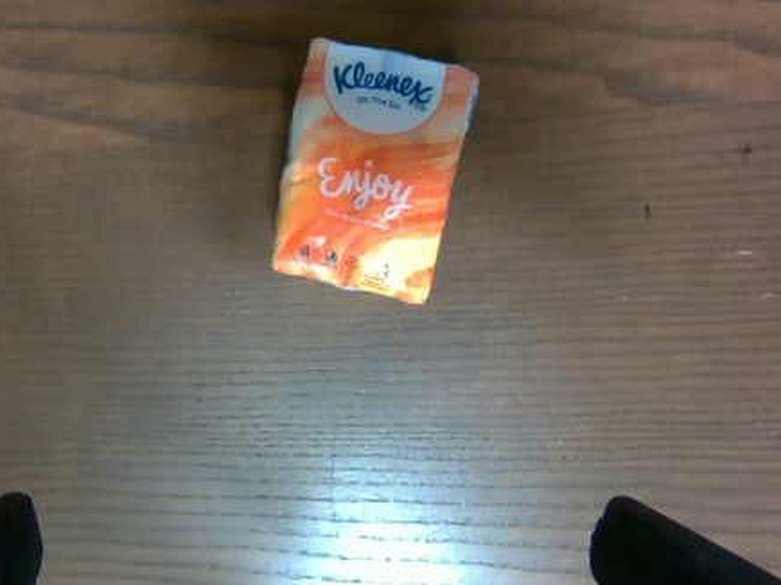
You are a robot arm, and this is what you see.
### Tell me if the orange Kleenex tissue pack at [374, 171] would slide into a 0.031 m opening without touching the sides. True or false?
False.

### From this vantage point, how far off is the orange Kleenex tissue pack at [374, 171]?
Around 0.176 m.

